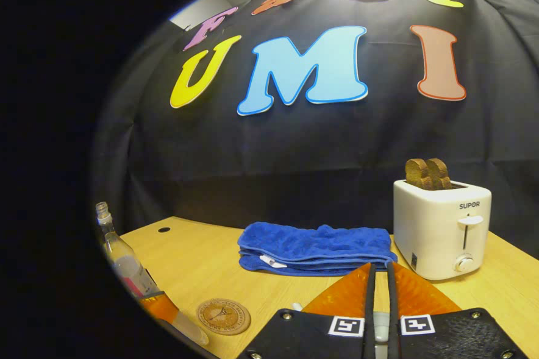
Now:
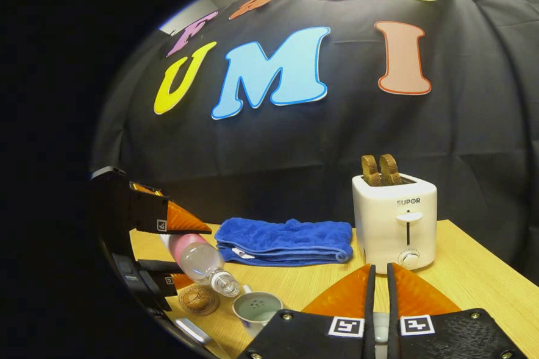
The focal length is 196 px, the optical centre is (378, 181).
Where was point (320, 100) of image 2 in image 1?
[360, 100]
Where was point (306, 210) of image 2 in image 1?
[340, 215]
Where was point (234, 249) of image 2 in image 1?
[262, 257]
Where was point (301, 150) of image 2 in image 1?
[338, 151]
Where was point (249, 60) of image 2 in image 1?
[279, 55]
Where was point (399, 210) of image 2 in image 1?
[459, 214]
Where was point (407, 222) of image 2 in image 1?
[466, 226]
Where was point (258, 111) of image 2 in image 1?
[291, 109]
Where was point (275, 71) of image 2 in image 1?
[310, 67]
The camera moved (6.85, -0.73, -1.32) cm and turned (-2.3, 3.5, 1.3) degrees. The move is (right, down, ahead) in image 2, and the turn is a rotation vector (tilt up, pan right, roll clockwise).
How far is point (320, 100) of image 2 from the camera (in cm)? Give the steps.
Same point in image 1: (360, 100)
Lens distortion: too large to triangulate
Depth ≈ 44.5 cm
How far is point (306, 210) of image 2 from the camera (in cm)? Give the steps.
Same point in image 1: (340, 215)
Lens distortion: too large to triangulate
Depth ≈ 49.8 cm
